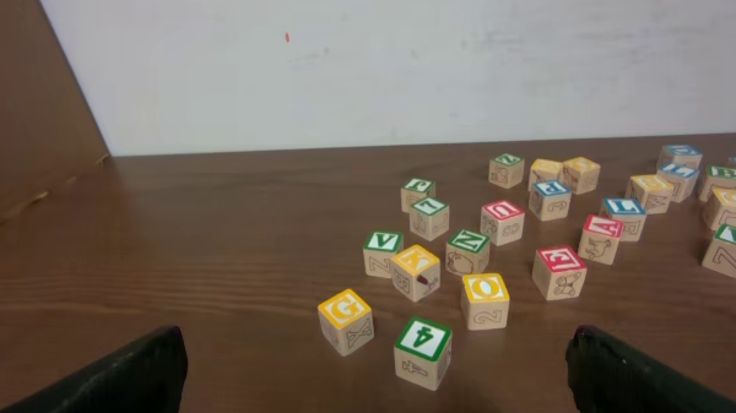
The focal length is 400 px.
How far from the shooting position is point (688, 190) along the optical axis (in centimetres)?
41.4

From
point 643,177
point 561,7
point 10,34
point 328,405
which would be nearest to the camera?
point 328,405

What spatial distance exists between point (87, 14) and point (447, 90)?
528 millimetres

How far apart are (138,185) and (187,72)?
18.3 centimetres

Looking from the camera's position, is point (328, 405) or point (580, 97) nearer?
point (328, 405)

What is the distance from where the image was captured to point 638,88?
539mm

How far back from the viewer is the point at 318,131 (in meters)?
0.626

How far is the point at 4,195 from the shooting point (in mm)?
523

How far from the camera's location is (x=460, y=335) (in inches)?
11.74

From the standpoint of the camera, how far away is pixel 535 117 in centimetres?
57.6

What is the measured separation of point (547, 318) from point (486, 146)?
1.097 ft

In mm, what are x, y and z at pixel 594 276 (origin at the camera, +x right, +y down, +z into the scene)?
(194, 60, 337)

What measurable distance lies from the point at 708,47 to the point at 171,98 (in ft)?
2.486

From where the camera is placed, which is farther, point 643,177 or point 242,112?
point 242,112

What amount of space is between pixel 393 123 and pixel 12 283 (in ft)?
1.605

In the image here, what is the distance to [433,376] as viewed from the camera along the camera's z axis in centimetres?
25.3

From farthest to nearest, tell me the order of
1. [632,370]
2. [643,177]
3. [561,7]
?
[561,7] > [643,177] > [632,370]

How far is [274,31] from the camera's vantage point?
556 millimetres

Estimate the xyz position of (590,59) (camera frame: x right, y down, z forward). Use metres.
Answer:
(0.298, -0.197, 0.527)

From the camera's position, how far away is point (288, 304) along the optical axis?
0.341 metres

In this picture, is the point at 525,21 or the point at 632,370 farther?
the point at 525,21

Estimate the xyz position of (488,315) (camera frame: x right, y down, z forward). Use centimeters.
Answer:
(8.9, 8.0, 29.2)

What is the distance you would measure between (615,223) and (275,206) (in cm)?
36.0
